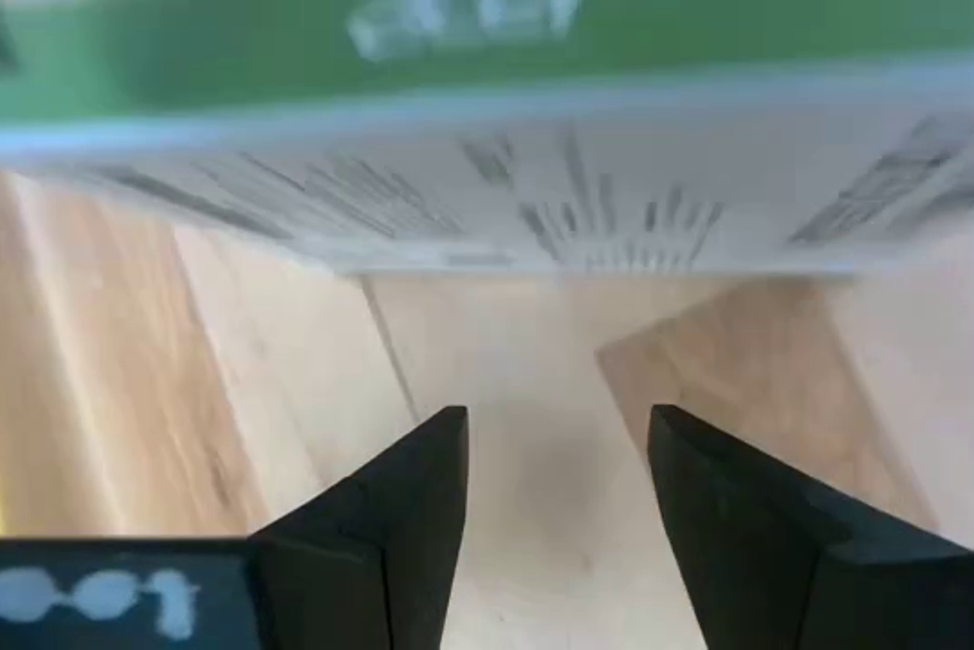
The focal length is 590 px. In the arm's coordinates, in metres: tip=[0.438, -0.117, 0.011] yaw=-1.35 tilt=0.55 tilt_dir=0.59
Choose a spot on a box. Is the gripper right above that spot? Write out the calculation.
Box: at (581, 136)
Going straight down, the gripper lands at: (576, 430)
Offset right in the image ~ 0.009 m
Offset up in the image ~ 0.028 m
Image right, in the arm's axes = (cos(yaw), sin(yaw)) = (cos(-1.35), sin(-1.35)) = (0.219, -0.976)
Image up, in the arm's axes = (-sin(yaw), cos(yaw)) = (0.976, 0.219)
Move = offset right * image right + offset up * image up = 0.009 * (0.219, -0.976) + 0.028 * (0.976, 0.219) = (0.029, -0.003) m
New position = tip + move = (0.438, -0.117) + (0.029, -0.003) = (0.467, -0.120) m
Distance to move = sqrt(0.029**2 + (-0.003)**2) = 0.029 m
Lined up (within 0.02 m)? 0.029 >= 0.02, so no
